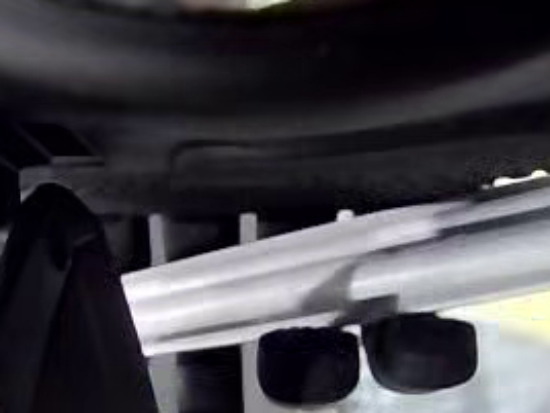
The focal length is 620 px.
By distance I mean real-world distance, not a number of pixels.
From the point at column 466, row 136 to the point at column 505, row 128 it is 4 mm.
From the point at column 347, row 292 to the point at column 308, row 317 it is 8 mm.
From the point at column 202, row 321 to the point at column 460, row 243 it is 43 mm.
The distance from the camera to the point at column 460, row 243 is 98 mm.
